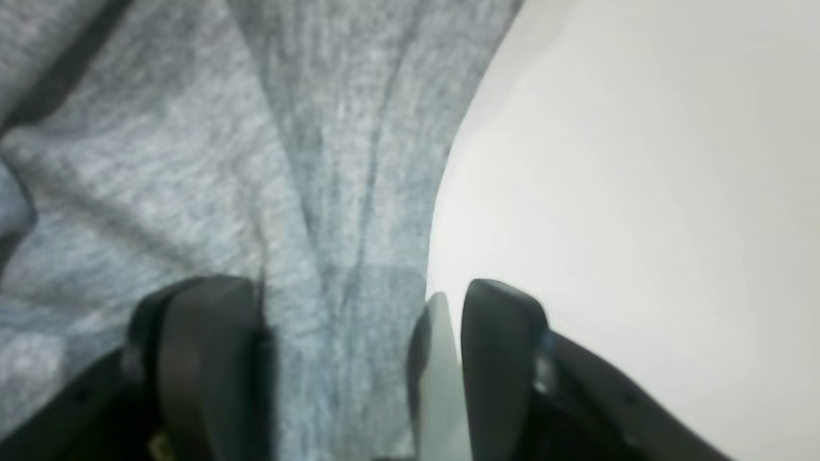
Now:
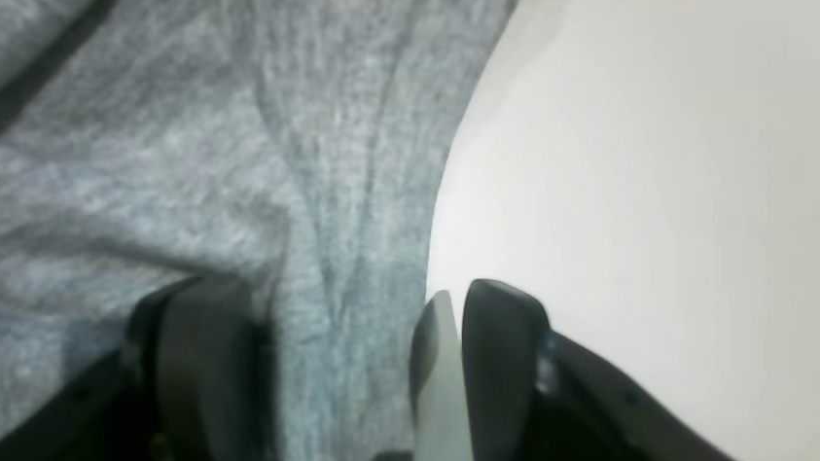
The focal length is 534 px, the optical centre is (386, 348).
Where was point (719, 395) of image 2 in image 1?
[644, 313]
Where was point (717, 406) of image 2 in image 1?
[643, 324]
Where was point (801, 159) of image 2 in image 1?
[713, 60]
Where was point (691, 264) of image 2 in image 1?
[604, 175]
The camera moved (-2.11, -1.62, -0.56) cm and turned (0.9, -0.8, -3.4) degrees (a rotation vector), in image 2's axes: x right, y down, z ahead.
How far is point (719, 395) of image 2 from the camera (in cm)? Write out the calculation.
Match in image 1: (644, 313)
Lens distortion: small
Without the rotation = (644, 313) rotated by (-0.9, 0.8, 3.4) degrees = (654, 337)
Disparity in x = 654 - 719 = -65 px
Pixels from centre = 654 - 386 = 268 px
Depth = (focal length * move right - pixels from centre * move ahead) / disparity = (534 * (-2.11) - 268 * (-0.56)) / (-65) = (-1126.74 - (-150.08)) / (-65) = -976.66 / (-65) = 15.0 cm
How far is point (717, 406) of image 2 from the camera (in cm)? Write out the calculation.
Match in image 1: (643, 324)
Lens distortion: small
Without the rotation = (643, 324) rotated by (-0.9, 0.8, 3.4) degrees = (653, 348)
Disparity in x = 653 - 717 = -64 px
Pixels from centre = 653 - 386 = 267 px
Depth = (focal length * move right - pixels from centre * move ahead) / disparity = (534 * (-2.11) - 267 * (-0.56)) / (-64) = (-1126.74 - (-149.52)) / (-64) = -977.22 / (-64) = 15.3 cm
